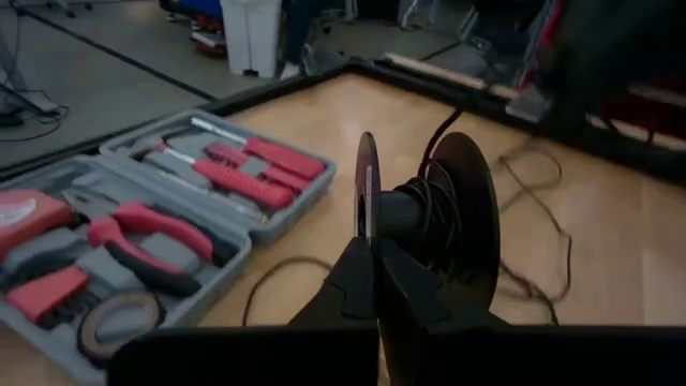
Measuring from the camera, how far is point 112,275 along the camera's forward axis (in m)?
0.22

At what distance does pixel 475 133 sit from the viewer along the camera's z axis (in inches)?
19.70

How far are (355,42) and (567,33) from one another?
11.459 feet

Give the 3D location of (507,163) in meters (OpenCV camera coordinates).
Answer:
(0.207, -0.042, 0.441)

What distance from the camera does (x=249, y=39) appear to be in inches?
100.17

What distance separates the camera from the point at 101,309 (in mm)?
204

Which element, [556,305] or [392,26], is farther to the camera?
[392,26]

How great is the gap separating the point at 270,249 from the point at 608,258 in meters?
0.31

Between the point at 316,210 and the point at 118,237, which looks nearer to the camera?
the point at 118,237

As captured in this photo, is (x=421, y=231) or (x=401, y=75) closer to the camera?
(x=421, y=231)

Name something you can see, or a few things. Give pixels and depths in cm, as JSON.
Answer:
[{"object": "black two-disc spool", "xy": [450, 214], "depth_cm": 12.8}]

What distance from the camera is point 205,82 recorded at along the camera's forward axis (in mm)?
2607

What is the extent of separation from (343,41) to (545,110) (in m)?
3.09

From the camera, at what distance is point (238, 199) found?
11.87 inches

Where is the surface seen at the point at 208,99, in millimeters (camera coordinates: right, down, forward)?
(-950, -674, 2404)

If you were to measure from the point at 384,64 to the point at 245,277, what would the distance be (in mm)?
536

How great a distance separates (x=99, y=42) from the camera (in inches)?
119.79

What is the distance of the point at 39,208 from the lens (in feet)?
0.83
